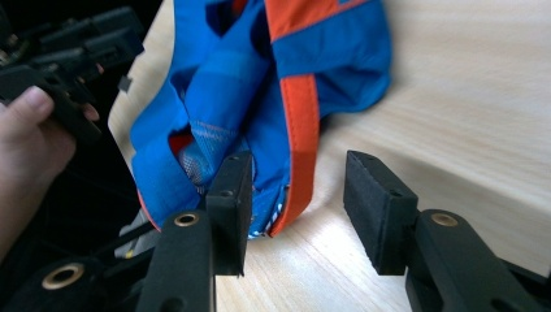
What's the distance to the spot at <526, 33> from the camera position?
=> 3.9 inches
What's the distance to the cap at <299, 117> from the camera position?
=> 4.8 inches
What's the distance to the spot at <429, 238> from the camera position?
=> 2.4 inches
